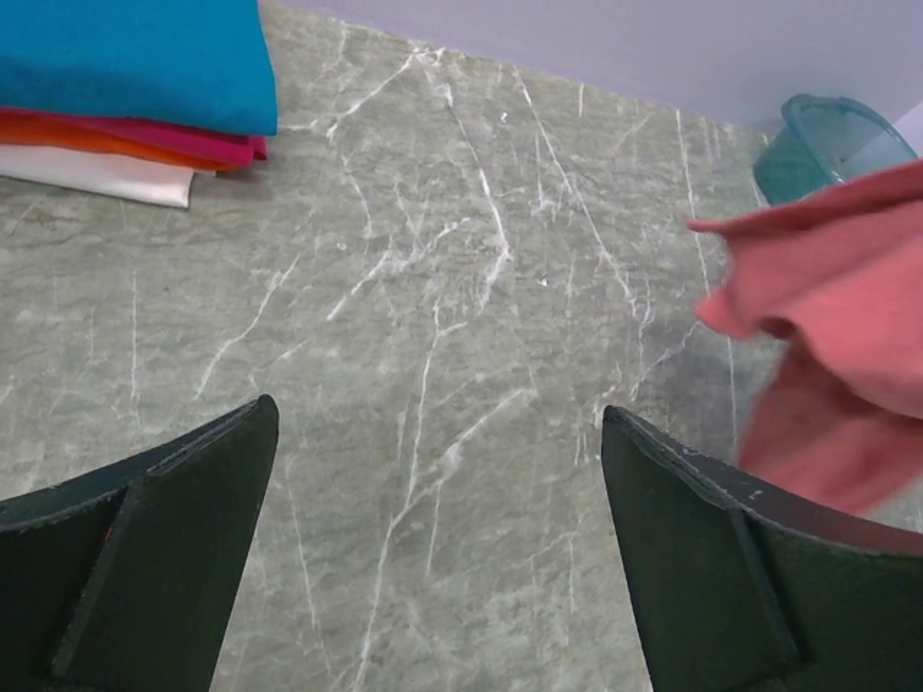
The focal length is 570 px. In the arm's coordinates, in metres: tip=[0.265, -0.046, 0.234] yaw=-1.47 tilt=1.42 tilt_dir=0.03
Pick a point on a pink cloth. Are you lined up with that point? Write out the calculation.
Pink cloth: at (241, 150)
Spot straight below the gripper: (306, 555)
Gap right in the picture ≈ -0.088 m
Gap up in the picture ≈ 0.250 m
Picture right, in the arm's axes = (cos(yaw), sin(yaw)) = (cos(-1.47), sin(-1.47)) = (0.101, -0.995)
Picture up, in the arm's axes = (-sin(yaw), cos(yaw)) = (0.995, 0.101)
Move = gap right · picture right + gap up · picture up = -0.088 · (0.101, -0.995) + 0.250 · (0.995, 0.101) = (0.240, 0.113) m
Target = tip + move = (0.265, -0.046) + (0.240, 0.113) = (0.505, 0.067) m
Distance to move = √(0.240² + 0.113²) = 0.265 m
Lined up (within 0.02 m)? 0.265 ≥ 0.02, so no
